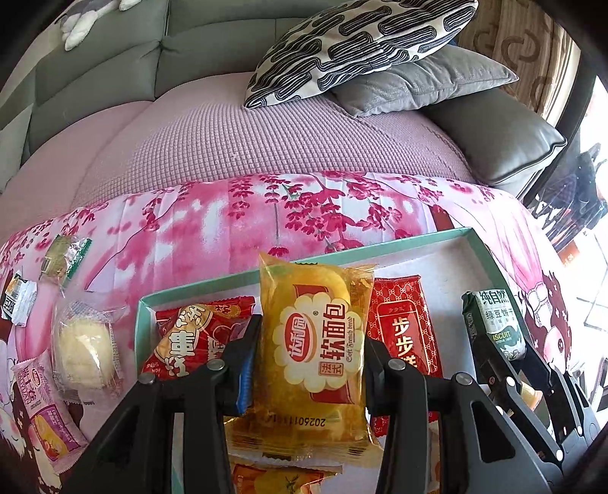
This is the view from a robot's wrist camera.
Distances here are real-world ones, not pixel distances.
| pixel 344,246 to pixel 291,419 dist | 14.5cm |
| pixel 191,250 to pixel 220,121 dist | 22.8cm |
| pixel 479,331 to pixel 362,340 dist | 10.8cm |
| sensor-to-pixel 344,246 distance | 19.3cm |
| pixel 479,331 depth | 12.3cm |
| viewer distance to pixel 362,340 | 8.6cm |
